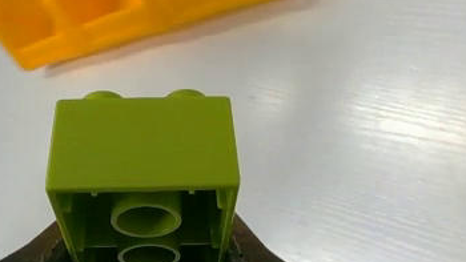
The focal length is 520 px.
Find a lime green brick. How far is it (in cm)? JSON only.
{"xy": [143, 172], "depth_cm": 8.9}
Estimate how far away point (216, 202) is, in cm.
10.4
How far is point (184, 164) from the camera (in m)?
0.090
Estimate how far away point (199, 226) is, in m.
0.111
